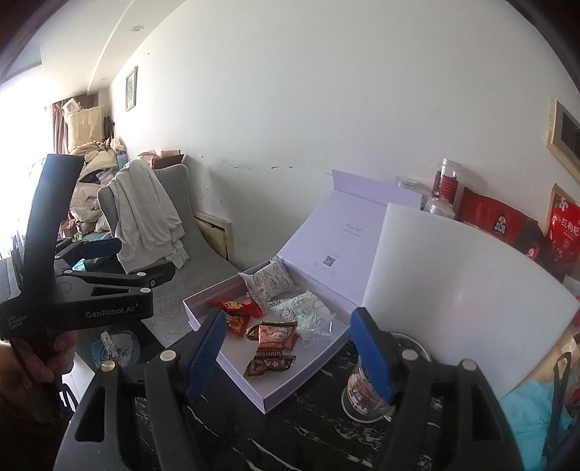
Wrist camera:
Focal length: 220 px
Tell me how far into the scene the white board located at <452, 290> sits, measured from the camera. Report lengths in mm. 257 mm.
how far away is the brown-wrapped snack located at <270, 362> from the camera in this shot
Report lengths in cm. 28.6 cm.
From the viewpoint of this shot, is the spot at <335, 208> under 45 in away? Yes.
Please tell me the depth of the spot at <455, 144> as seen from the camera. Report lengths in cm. 36.9 cm.
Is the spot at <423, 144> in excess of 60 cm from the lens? No.
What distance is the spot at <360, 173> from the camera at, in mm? 560 mm.
